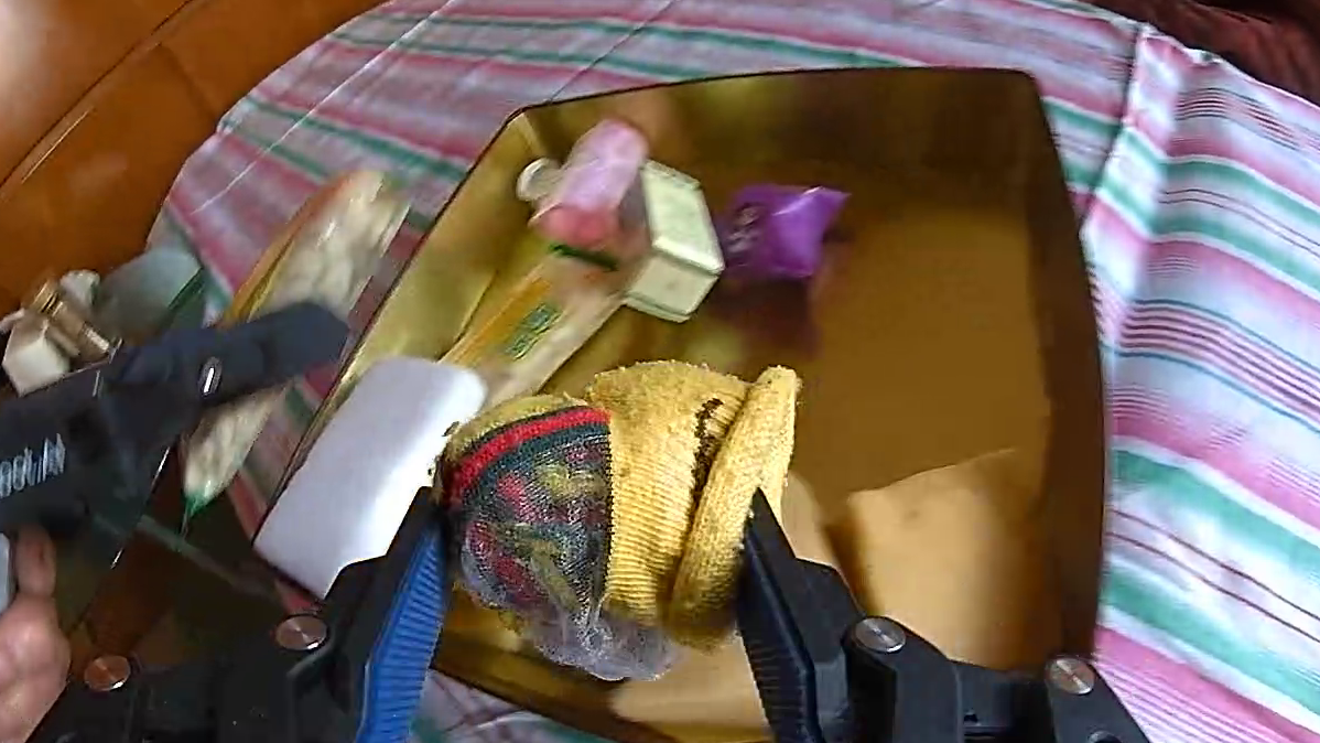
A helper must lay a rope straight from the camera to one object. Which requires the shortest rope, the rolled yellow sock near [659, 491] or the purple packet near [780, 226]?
The rolled yellow sock
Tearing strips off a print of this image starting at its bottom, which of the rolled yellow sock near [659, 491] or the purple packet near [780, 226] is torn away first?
The rolled yellow sock
